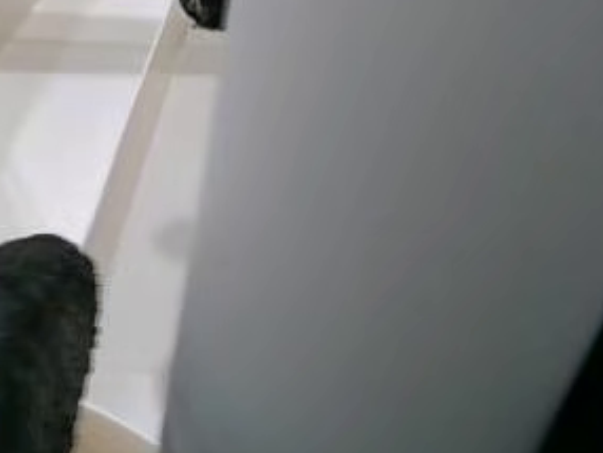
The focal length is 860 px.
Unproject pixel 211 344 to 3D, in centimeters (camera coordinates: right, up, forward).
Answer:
(-0.8, -1.0, 7.3)

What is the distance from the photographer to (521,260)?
0.204 feet

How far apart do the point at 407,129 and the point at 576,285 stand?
19mm

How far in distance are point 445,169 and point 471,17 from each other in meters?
0.010

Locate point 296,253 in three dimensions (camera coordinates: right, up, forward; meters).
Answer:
(-0.001, -0.002, 0.064)

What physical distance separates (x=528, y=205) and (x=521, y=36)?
12 millimetres

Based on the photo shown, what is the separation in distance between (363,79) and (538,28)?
0.46 inches

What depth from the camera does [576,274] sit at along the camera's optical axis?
0.214 ft

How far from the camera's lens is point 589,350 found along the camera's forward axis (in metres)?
0.073

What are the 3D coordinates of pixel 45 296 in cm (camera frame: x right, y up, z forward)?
(-2.4, -0.6, 7.8)

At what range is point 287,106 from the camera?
61 millimetres

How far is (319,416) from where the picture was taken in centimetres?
6.9

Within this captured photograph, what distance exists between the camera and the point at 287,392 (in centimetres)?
6.9

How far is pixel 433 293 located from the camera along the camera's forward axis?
2.45 inches

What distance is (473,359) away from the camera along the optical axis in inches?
2.58

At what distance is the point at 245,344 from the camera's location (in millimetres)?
70
